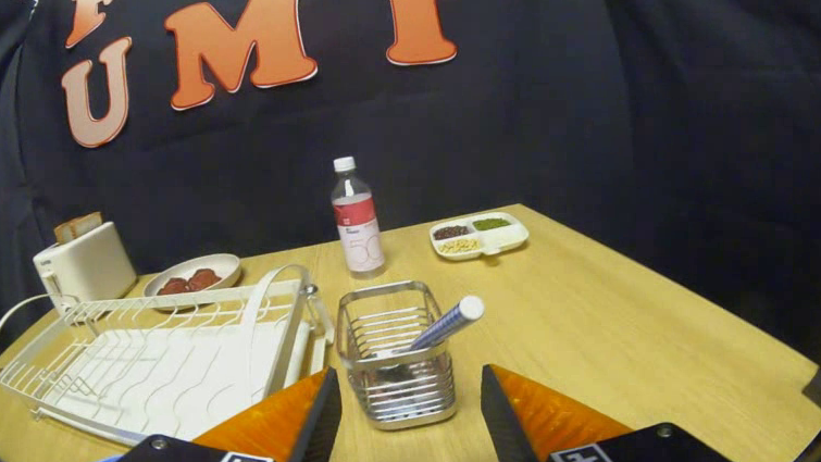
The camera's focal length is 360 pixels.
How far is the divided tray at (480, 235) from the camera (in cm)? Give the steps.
Real size ≈ 15.2 cm
Edge pixels: (432, 244), (525, 227)
Size in the image = √((525 - 432)² + (244 - 227)²) = 95 px
Depth = focal length × real size / size in the image = 360 × 15.2 / 95 = 57.6 cm
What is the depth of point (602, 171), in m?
0.80
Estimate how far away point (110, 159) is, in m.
0.63
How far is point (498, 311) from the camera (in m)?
0.38
